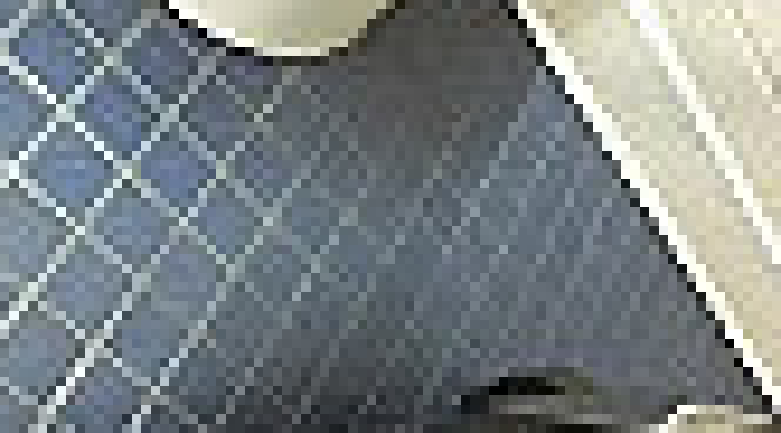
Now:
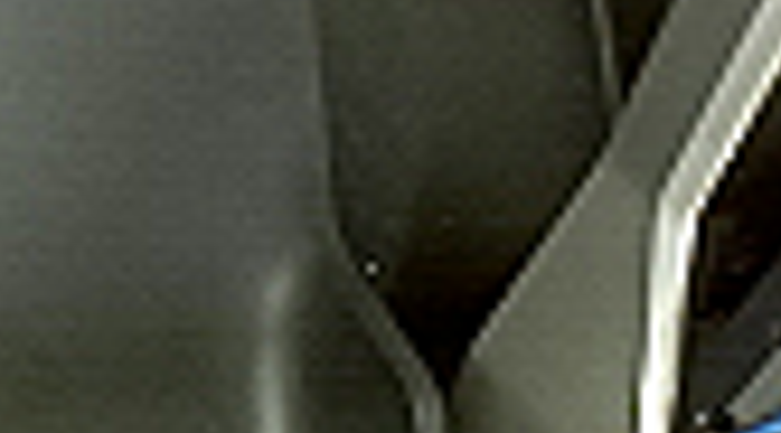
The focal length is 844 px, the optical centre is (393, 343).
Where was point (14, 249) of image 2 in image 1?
out of view
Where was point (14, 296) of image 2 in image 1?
out of view
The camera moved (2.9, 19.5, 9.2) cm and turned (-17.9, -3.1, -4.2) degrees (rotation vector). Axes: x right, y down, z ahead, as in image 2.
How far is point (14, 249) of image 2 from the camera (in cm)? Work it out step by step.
Match in image 1: out of view, so can't triangulate
Depth ≈ 22.2 cm
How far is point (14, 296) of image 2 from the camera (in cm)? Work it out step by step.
Match in image 1: out of view, so can't triangulate
Depth ≈ 22.3 cm
